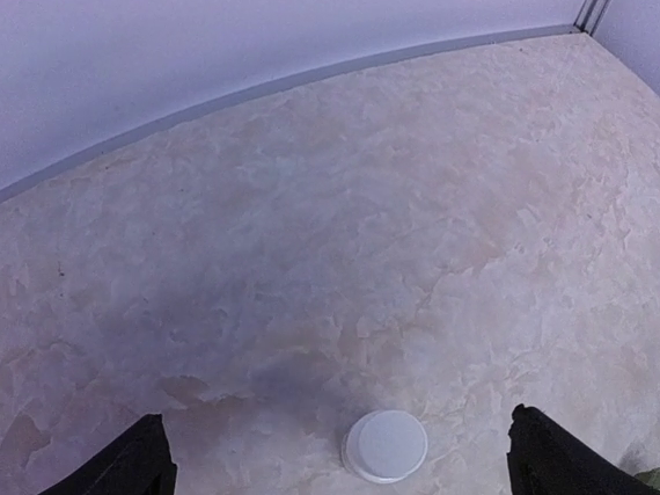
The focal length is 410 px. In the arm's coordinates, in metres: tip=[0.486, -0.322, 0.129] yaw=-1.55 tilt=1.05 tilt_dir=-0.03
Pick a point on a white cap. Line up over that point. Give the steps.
White cap: at (386, 444)
Going straight down, the gripper lands at: (320, 460)
Error right in the picture ≈ 0.024 m
Error up in the picture ≈ 0.003 m
Picture right, in the arm's axes = (cos(yaw), sin(yaw)) = (cos(-1.55), sin(-1.55)) = (0.021, -1.000)
Picture up, in the arm's axes = (-sin(yaw), cos(yaw)) = (1.000, 0.021)
Move = error right × picture right + error up × picture up = 0.024 × (0.021, -1.000) + 0.003 × (1.000, 0.021) = (0.004, -0.024) m
New position = tip + move = (0.486, -0.322) + (0.004, -0.024) = (0.490, -0.346) m
Distance to move = √(0.004² + (-0.024)²) = 0.024 m
Lined up before the move (within 0.02 m)? 0.024 ≥ 0.02, so no
